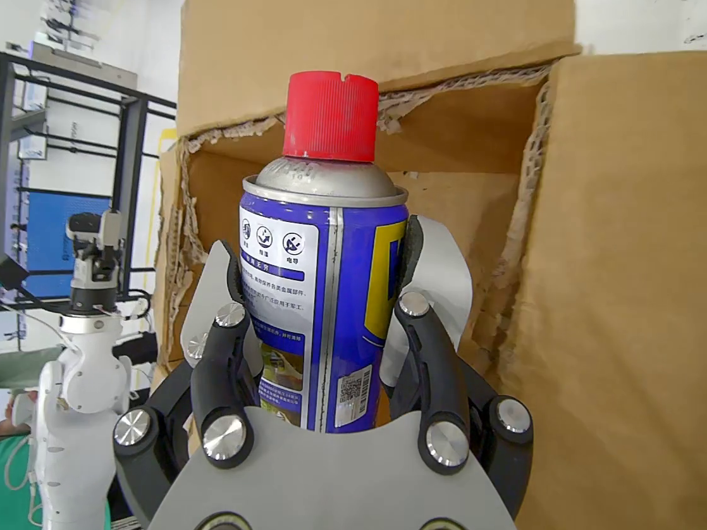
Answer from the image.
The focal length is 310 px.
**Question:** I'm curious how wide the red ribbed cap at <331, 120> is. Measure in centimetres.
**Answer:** 3.0 cm

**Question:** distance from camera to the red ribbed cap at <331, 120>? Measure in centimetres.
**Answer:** 9.6 cm

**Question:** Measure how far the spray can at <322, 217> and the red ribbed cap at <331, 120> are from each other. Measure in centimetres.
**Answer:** 3.2 cm

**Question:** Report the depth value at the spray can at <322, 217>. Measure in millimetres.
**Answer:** 90 mm

